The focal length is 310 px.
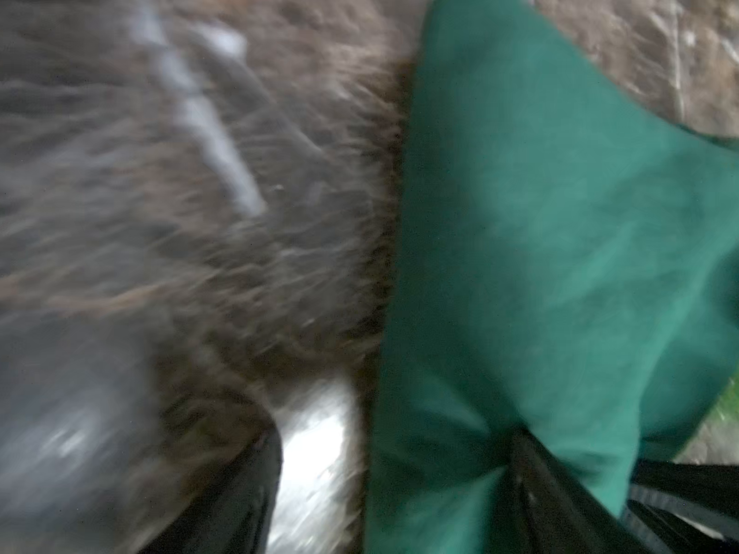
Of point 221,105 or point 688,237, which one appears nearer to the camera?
point 221,105

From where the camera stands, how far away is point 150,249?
0.080m

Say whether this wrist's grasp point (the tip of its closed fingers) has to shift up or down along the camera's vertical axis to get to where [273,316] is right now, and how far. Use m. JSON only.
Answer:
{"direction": "up", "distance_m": 0.037}

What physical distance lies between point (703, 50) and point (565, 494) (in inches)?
9.56

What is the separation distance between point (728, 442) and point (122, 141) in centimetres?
44.0

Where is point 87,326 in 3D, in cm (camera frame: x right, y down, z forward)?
(-6.6, 1.1, 7.8)

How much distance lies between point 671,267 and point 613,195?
3.2 cm

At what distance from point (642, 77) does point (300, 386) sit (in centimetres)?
20.6

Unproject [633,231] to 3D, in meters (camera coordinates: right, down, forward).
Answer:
(0.086, -0.014, 0.095)

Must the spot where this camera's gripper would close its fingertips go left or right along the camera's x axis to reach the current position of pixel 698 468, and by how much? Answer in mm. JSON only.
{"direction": "right", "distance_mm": 141}

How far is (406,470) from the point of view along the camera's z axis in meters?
0.101

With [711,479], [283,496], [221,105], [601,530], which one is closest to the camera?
[601,530]

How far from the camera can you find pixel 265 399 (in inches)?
3.76

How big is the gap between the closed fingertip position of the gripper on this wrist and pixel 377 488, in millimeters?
21

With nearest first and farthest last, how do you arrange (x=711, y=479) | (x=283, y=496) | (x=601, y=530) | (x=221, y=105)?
(x=601, y=530) < (x=221, y=105) < (x=283, y=496) < (x=711, y=479)

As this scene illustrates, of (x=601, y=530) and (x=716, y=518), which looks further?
(x=716, y=518)

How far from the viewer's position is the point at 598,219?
9.1 cm

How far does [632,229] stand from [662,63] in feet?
0.407

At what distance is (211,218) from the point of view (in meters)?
0.084

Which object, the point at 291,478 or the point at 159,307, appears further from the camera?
the point at 291,478

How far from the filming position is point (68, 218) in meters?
0.074

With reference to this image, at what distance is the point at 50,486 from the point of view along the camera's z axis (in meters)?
0.079

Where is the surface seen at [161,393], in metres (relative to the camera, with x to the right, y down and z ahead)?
(-0.054, 0.028, 0.085)

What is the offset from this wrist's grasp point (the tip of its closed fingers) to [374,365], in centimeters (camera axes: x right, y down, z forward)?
(-0.4, -1.9, 1.3)

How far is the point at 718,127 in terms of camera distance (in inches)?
7.06

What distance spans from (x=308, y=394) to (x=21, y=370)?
6.6cm

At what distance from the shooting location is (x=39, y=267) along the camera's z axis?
73mm
